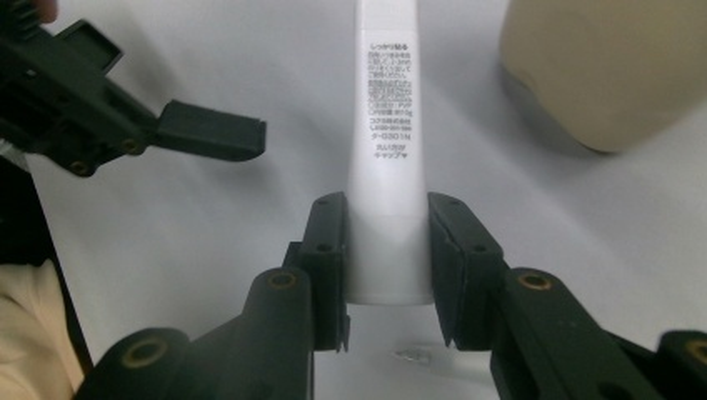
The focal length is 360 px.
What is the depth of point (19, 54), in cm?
10.8
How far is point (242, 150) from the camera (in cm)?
14.4
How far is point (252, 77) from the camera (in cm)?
20.3
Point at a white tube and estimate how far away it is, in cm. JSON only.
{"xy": [386, 194], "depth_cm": 8.5}
